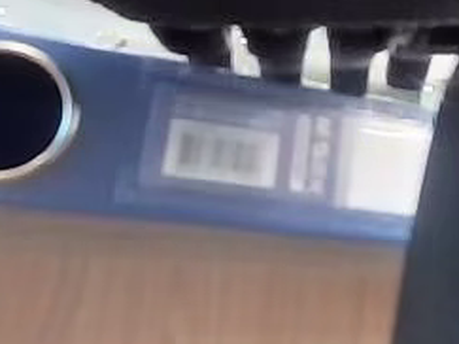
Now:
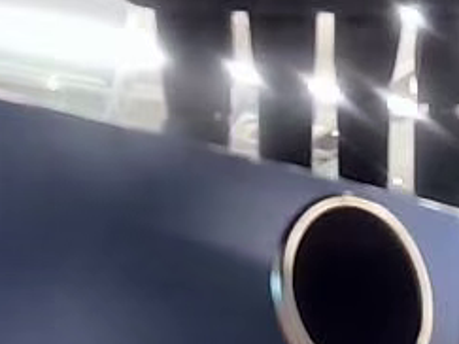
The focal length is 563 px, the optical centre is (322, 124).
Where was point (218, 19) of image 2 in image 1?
on the gripper
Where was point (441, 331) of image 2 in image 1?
hidden
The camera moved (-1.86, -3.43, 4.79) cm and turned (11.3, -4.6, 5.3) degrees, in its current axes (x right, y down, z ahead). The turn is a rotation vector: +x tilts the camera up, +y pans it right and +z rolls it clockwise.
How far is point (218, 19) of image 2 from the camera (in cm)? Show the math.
Match in image 1: it moves with the camera, so can't triangulate
Estimated depth ≈ 8.6 cm
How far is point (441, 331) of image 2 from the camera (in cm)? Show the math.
Match in image 1: hidden, so can't triangulate
Estimated depth ≈ 10.0 cm
